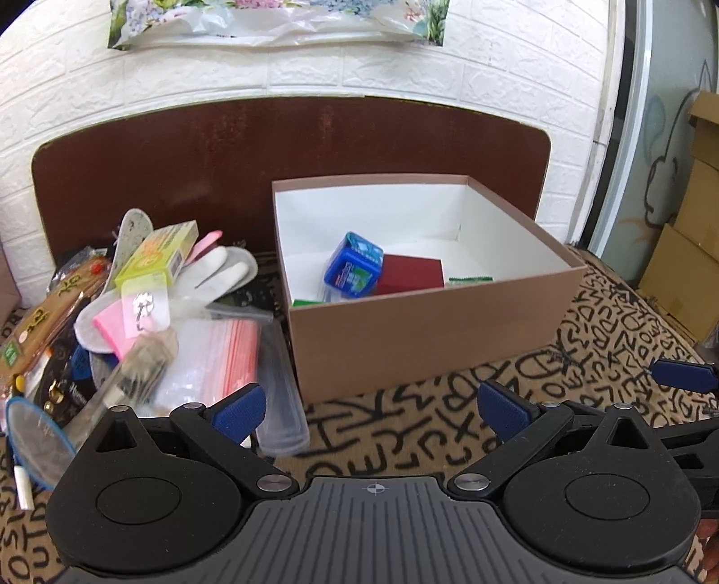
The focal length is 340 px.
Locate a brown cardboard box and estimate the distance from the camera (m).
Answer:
(432, 324), 0.269 m

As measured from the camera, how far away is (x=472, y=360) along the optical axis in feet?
1.088

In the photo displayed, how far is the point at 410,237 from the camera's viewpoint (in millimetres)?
528

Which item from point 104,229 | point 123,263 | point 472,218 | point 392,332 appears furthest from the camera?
point 472,218

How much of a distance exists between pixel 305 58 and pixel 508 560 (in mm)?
497

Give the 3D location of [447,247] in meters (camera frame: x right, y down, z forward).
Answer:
(0.122, -0.095, 0.537)

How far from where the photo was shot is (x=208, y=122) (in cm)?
34.0

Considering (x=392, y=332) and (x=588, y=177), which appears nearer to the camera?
(x=392, y=332)

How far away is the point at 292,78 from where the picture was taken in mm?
365

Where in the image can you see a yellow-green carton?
(157,254)

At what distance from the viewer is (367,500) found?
0.056 metres

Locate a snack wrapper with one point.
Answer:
(470,280)

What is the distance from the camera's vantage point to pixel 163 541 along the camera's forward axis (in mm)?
38

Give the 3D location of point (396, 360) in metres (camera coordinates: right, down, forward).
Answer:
(0.020, 0.048, 0.289)

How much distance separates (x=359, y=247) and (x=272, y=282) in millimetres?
133

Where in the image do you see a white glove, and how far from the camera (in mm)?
[216,270], 336 mm

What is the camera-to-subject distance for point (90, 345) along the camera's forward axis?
0.227 meters

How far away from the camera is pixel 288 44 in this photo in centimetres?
32.0

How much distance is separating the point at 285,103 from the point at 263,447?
389 millimetres

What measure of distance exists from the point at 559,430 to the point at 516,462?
0.84 inches

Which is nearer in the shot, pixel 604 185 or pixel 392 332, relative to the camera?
pixel 392 332

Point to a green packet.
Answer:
[306, 302]

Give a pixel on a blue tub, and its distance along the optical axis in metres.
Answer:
(355, 265), 0.381 metres
